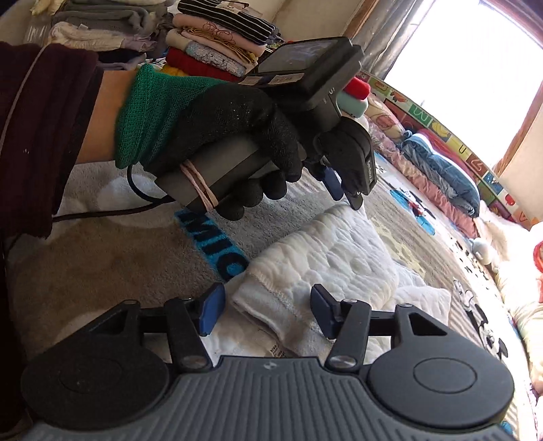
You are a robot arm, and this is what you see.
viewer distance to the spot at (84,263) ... 134 mm.
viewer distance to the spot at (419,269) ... 370 mm.
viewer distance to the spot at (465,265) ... 564 mm.
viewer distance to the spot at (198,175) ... 157 mm.
